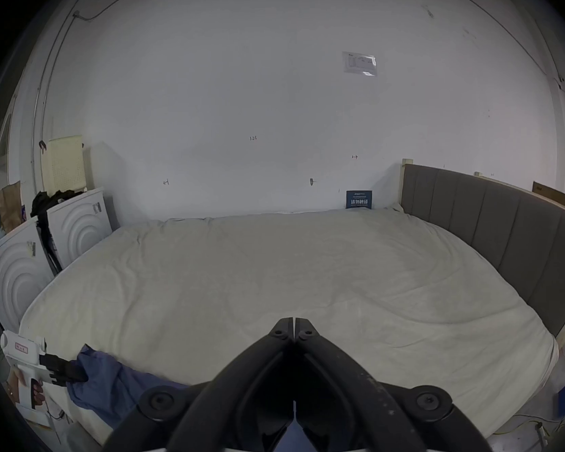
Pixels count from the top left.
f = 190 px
Query: Please report the distance between the lens and pixel <338, 109>. (in cm) Format: JSON
Result: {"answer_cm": 98.6}
Query: How much distance separates the camera from pixel <251, 221> in cm? Format: JSON
Result: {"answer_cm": 101.0}
Query: Please determine whether pixel <282, 180> is closer to the camera than pixel <135, 279>. Format: JSON
Result: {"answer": false}
